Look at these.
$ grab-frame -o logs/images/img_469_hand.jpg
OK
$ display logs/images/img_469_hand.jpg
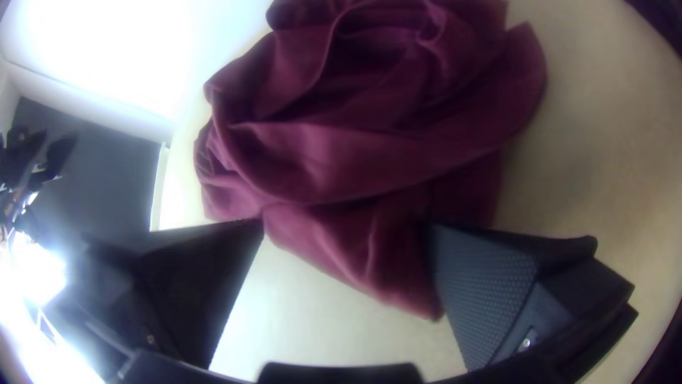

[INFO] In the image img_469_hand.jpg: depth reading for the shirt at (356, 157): 3.7 inches
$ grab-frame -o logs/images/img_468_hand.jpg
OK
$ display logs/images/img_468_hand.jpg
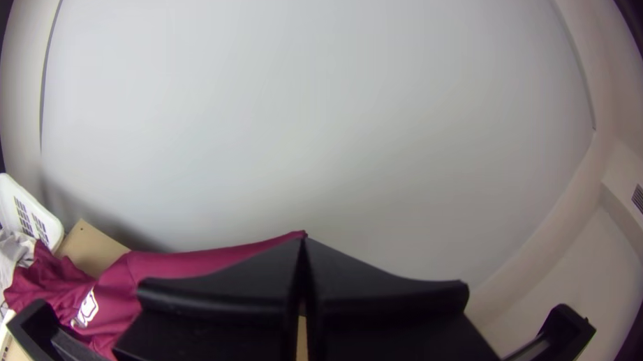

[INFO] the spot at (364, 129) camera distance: 19.0 inches
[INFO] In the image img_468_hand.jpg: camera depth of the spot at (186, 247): 23.0 inches
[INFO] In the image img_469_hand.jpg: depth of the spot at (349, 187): 3.7 inches
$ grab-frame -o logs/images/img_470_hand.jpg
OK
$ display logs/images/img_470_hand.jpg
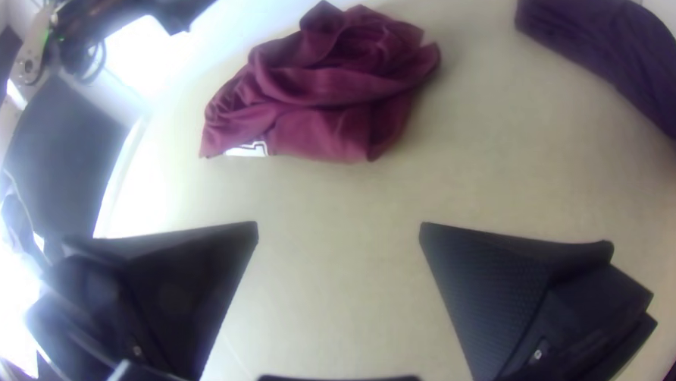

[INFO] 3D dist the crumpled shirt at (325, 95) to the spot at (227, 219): 7.3 inches
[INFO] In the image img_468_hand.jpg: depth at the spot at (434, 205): 23.3 inches
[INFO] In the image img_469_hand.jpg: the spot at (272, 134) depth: 4.2 inches
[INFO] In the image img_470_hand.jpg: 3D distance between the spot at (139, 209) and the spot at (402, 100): 22.3 inches
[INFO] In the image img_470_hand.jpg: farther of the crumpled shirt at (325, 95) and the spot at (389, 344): the crumpled shirt at (325, 95)
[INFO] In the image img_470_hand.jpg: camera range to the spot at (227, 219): 11.5 inches
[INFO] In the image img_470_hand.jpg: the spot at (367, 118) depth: 9.2 inches
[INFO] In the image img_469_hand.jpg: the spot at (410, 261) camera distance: 3.5 inches
